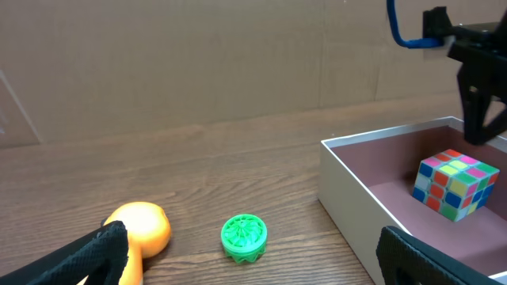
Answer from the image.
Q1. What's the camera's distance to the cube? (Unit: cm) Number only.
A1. 28.1

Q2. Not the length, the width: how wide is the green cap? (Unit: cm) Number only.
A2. 4.9

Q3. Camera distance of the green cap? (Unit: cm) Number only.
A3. 28.5

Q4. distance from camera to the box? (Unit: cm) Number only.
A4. 33.8

